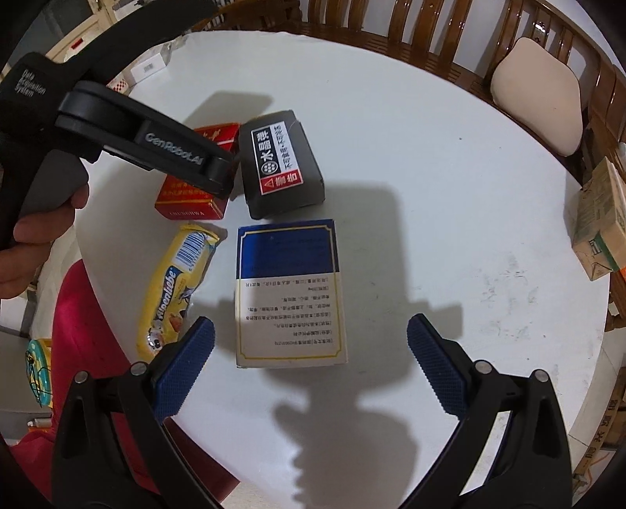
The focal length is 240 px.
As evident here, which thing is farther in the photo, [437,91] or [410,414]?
[437,91]

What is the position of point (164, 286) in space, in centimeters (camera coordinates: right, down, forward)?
(-8.9, 2.1, 12.4)

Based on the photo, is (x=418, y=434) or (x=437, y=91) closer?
(x=418, y=434)

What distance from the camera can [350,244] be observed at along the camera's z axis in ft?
0.52

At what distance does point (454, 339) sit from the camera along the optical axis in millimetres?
130

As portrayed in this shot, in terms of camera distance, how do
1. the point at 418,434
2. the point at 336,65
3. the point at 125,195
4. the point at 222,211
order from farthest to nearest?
the point at 336,65 → the point at 125,195 → the point at 222,211 → the point at 418,434

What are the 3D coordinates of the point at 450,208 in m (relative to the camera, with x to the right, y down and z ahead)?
(0.107, -0.034, 0.164)

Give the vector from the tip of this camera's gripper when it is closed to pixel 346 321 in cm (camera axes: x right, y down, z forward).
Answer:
(1.9, 0.6, 1.3)

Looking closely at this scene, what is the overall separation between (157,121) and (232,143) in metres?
0.11

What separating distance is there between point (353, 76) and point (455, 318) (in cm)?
28.2

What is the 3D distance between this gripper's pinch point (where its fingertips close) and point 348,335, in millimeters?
26

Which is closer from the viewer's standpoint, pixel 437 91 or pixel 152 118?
pixel 152 118

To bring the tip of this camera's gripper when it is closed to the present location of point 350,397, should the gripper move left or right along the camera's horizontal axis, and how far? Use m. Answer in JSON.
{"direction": "right", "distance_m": 0.021}

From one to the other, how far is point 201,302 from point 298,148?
127 millimetres

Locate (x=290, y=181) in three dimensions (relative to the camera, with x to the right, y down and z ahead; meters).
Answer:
(-0.014, -0.045, 0.149)

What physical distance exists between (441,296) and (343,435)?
109mm

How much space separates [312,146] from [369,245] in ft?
0.33

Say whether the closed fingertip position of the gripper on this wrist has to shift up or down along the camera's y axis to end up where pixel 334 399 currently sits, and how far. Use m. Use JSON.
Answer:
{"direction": "down", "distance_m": 0.052}

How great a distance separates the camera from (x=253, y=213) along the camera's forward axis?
0.14 metres

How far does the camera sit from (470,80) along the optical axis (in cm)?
60.6

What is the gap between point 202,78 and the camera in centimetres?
26.9

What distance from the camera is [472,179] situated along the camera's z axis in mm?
173

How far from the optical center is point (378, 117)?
0.669 feet

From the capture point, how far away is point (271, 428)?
12.0cm

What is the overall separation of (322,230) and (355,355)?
0.254 ft

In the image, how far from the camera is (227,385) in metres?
0.13

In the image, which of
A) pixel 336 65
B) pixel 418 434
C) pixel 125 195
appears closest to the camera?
pixel 418 434
